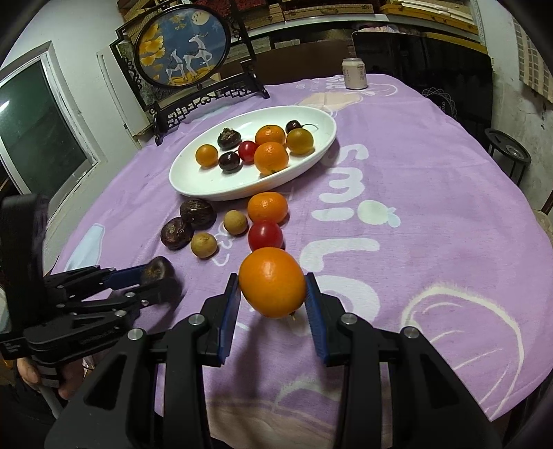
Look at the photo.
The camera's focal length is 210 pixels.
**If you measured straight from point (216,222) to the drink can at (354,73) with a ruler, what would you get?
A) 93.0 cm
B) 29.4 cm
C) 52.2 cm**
C)

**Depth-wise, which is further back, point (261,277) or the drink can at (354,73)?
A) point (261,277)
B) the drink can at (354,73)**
B)

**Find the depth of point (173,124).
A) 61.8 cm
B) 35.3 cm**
A)

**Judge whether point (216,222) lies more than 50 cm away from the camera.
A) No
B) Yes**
A)

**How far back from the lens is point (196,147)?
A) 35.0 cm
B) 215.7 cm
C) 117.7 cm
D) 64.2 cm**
A)

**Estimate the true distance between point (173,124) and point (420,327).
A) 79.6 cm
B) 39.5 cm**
A)

